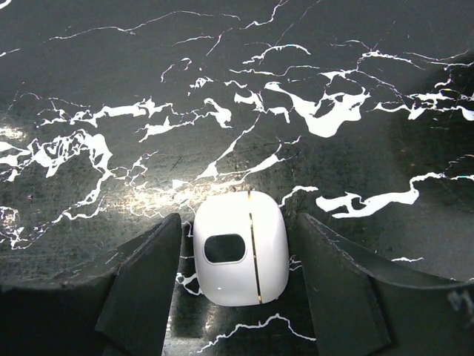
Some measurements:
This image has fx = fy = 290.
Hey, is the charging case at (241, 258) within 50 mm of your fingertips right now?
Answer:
Yep
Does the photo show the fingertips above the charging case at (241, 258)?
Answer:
Yep
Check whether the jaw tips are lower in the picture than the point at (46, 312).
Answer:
Nope
